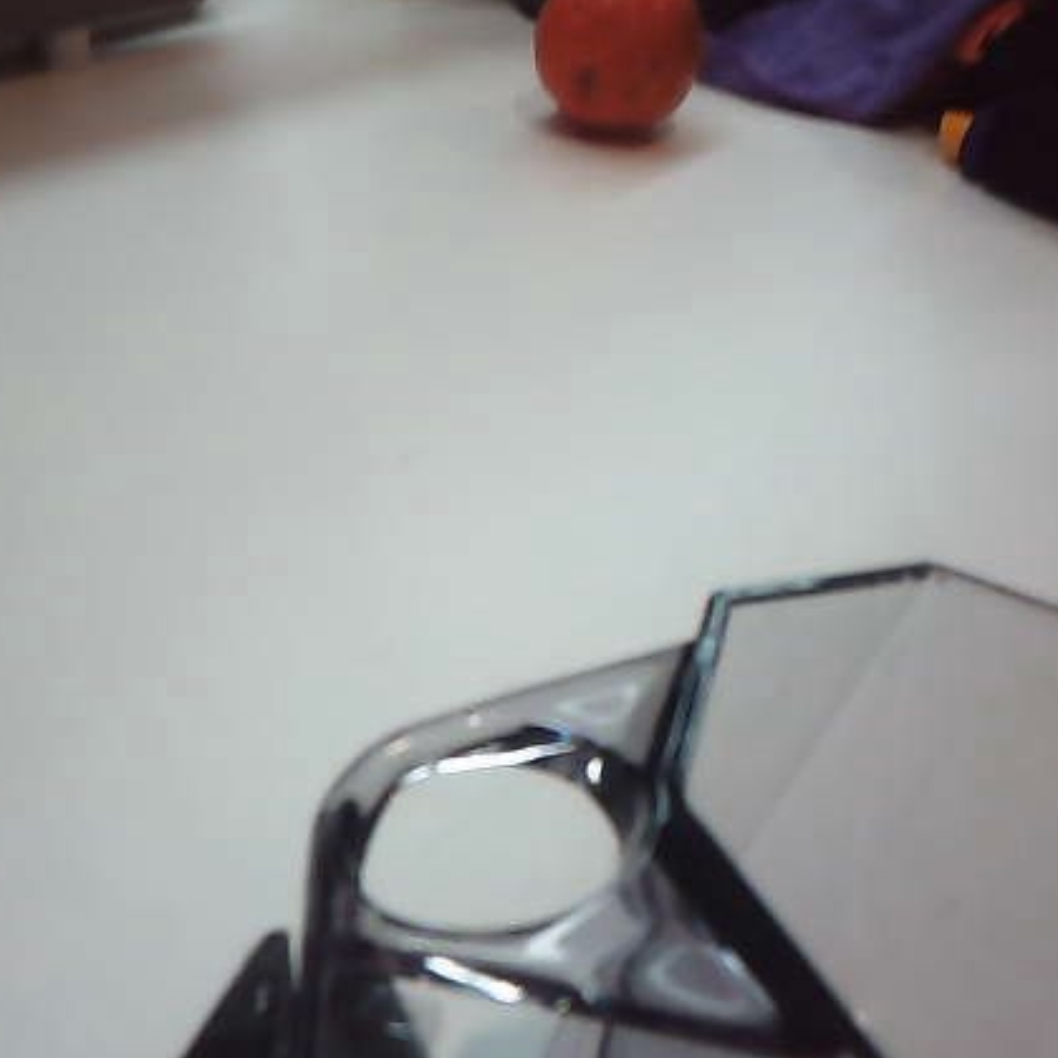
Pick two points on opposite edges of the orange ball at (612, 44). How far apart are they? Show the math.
Actual size ≈ 7.6 cm
Endpoints: (534, 44), (703, 44)
Size in the image = 703 - 534 = 169 px
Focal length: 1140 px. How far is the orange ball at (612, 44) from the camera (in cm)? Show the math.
Depth = focal length · actual size / size in the image = 1140 · 7.6 / 169 = 51.3 cm
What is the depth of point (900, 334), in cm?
41.2
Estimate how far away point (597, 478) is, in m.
0.330
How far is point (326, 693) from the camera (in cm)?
25.7
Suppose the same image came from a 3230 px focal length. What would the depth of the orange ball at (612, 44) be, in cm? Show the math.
Depth = focal length · actual size / size in the image = 3230 · 7.6 / 169 = 145.3 cm
